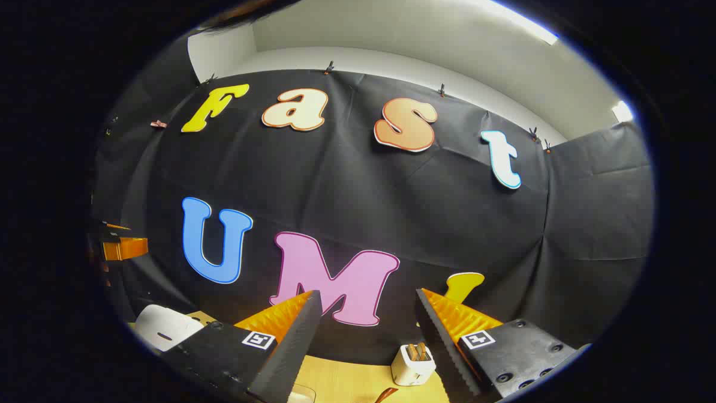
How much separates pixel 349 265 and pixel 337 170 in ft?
1.038

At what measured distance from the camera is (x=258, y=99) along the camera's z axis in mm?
578

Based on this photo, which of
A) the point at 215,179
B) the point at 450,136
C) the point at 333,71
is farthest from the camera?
the point at 333,71

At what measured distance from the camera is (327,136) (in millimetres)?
592

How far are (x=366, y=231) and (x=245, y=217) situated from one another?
0.377 meters

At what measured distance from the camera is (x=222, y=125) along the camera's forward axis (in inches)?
20.99

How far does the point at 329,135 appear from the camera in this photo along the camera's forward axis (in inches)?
23.39

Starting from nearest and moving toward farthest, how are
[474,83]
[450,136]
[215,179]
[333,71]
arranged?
[215,179] < [450,136] < [333,71] < [474,83]

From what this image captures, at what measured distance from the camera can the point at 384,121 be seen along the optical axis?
0.619 metres

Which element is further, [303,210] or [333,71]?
[333,71]

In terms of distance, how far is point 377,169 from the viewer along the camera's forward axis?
1.884 feet

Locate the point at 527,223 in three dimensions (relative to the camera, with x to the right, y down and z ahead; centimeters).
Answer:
(67.9, 8.9, 53.7)

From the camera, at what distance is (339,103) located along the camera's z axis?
649mm

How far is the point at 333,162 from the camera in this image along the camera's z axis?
56.9 centimetres

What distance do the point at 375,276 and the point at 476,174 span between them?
514 mm

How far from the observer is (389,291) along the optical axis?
519 mm

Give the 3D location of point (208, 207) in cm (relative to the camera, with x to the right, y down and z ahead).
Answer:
(-49.1, 1.5, 48.5)

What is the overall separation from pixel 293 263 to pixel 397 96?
79.2cm

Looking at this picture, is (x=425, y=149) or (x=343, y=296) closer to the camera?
(x=343, y=296)

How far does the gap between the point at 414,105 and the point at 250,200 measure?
2.352ft

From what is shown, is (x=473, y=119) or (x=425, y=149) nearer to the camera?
(x=425, y=149)

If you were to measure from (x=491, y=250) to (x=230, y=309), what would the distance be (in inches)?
39.05

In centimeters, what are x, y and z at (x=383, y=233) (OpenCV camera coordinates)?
(7.3, 10.3, 53.5)
